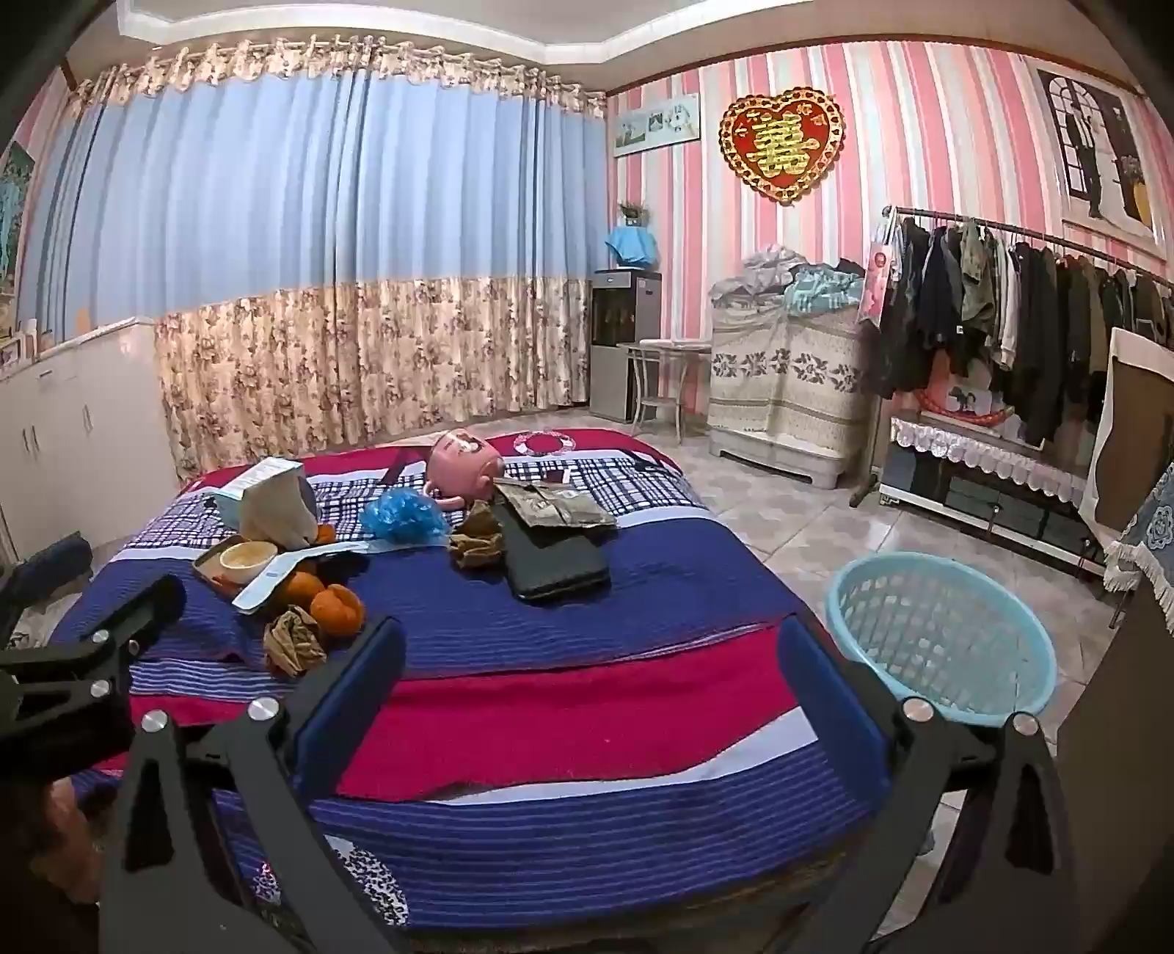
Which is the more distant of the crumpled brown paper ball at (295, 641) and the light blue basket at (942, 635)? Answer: the light blue basket
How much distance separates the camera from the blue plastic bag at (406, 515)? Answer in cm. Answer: 40.0 cm
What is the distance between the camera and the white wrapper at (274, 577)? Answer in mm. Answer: 297 mm
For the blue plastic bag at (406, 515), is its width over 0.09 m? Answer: no
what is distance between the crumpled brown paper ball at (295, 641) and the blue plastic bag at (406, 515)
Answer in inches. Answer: 7.0 in
